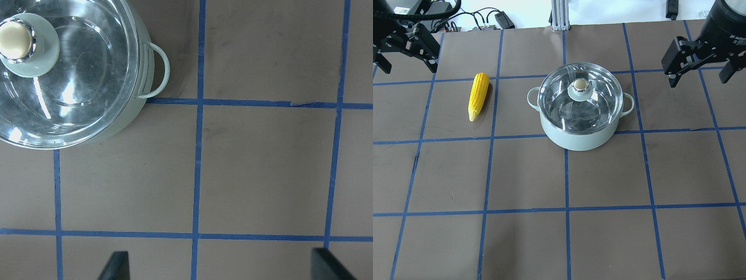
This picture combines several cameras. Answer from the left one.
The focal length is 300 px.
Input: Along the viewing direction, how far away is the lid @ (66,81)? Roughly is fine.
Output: 41 centimetres
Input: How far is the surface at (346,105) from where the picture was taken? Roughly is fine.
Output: 49 centimetres
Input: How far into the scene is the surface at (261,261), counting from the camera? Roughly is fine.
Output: 53 centimetres
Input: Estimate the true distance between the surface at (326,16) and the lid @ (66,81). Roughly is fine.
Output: 41 centimetres
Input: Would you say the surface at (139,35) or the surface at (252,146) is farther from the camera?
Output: The surface at (252,146)
